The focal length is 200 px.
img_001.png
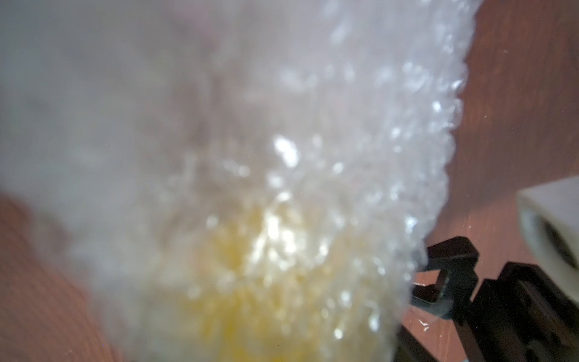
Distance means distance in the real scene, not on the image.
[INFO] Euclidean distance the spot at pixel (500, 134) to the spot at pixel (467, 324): 0.146 meters
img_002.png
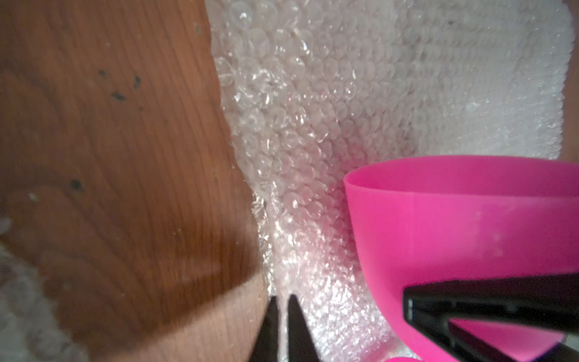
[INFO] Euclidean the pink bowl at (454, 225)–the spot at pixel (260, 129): 0.078 meters
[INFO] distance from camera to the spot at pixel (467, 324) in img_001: 0.158 meters
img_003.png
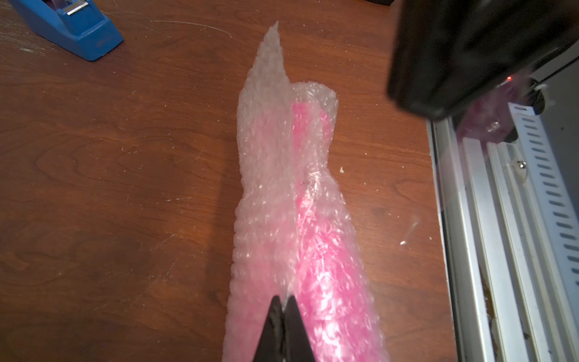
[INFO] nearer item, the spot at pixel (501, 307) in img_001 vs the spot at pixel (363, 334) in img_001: The spot at pixel (363, 334) in img_001
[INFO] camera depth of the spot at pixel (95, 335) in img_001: 0.116 meters
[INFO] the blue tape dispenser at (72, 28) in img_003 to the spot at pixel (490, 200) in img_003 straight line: 0.475 meters
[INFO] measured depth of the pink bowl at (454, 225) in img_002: 0.069 meters
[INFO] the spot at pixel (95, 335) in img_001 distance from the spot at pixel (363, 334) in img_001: 0.148 meters
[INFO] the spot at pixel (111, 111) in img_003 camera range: 0.216 meters
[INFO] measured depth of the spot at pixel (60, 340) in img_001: 0.111 meters
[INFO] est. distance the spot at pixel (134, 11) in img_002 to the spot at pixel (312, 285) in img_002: 0.137 meters
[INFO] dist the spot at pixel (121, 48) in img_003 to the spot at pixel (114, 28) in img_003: 0.018 meters
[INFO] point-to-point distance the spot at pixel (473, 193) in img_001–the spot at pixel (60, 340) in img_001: 0.307 meters
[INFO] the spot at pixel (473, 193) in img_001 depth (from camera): 0.179 meters
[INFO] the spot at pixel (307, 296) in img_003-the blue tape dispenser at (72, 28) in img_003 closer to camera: The spot at pixel (307, 296) in img_003
